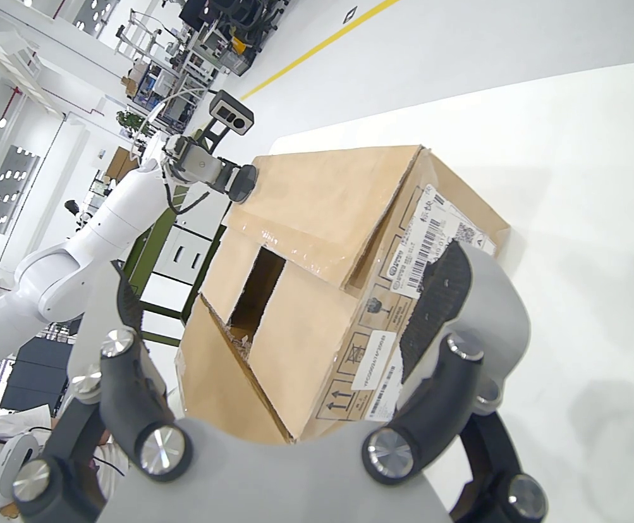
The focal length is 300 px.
What is the direct line distance between the point at (x=22, y=158) and the box at pixel (x=337, y=252)? Use centimeters. Reply in plain English.
My estimate is 705.1 cm.
What's the distance to the point at (x=359, y=66) from the camera position? Use centimeters. Reply in plain English.
Close to 165.0 cm.
Please compare the point at (x=22, y=158) and the box at pixel (x=337, y=252) and say which is nearer to the camera. Reply in plain English.
The box at pixel (x=337, y=252) is nearer the lens.
How far back from the lens is the point at (x=423, y=191)? Use centimeters. Reply in plain English.
22.3 cm or so.
What's the range from the camera to the point at (x=570, y=288)? Use centimeters. Reply in plain English.
That's 26.0 cm.
Would you say the point at (x=389, y=37) is behind the point at (x=110, y=285), depth-wise, from the camera's view? True or false?
true
